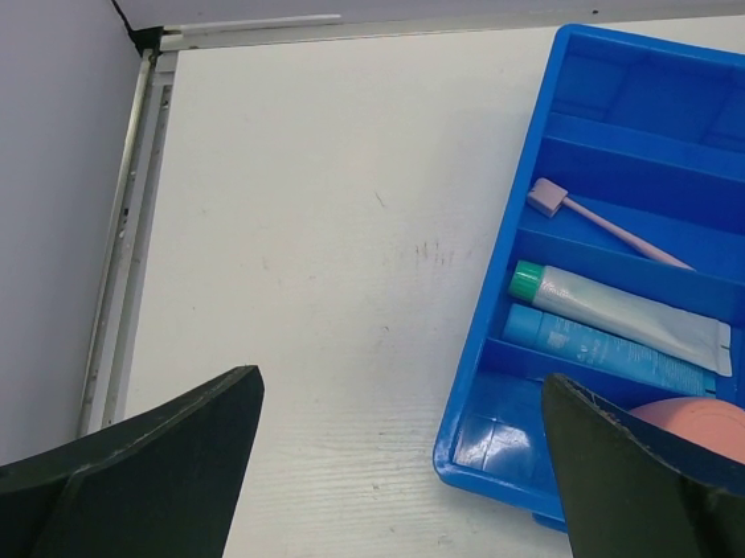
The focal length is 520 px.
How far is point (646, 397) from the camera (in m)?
0.330
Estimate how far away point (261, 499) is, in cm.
35.2
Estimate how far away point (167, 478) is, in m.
0.096
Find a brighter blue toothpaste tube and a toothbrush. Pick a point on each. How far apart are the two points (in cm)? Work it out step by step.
Brighter blue toothpaste tube: pixel (541, 331), depth ≈ 35.2 cm
Toothbrush: pixel (547, 197), depth ≈ 40.6 cm
Difference across the image ≈ 10.5 cm
Depth difference = 40.6 − 35.2 = 5.4 cm
Total distance = √(difference across the image² + depth difference²) = √(10.5² + 5.4²) = 11.8 cm
